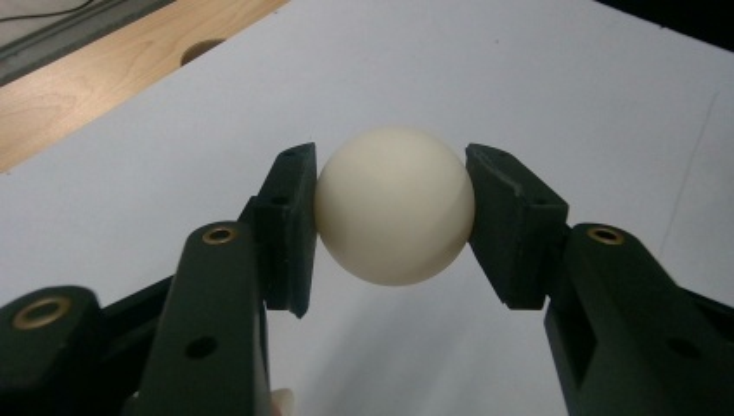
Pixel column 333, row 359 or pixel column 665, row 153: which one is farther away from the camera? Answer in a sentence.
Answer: Of pixel column 333, row 359 and pixel column 665, row 153, the one sitting further away is pixel column 665, row 153.
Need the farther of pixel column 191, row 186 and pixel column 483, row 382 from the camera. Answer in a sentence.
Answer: Given pixel column 191, row 186 and pixel column 483, row 382, the farther one from the lens is pixel column 191, row 186.
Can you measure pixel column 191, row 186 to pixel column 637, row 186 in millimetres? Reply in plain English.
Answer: Straight-line distance, pixel column 191, row 186 to pixel column 637, row 186: 254 mm.
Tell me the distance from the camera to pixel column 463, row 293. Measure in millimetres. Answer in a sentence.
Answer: From the lens, pixel column 463, row 293 is about 177 mm away.
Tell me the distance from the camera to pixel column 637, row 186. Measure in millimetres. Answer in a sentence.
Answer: Along the camera's viewing axis, pixel column 637, row 186 is 220 mm out.
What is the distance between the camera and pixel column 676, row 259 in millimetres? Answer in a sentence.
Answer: Pixel column 676, row 259 lies at roughly 195 mm from the camera.
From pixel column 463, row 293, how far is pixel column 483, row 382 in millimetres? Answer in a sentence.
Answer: Measured in 3D, the distance from pixel column 463, row 293 to pixel column 483, row 382 is 39 mm.
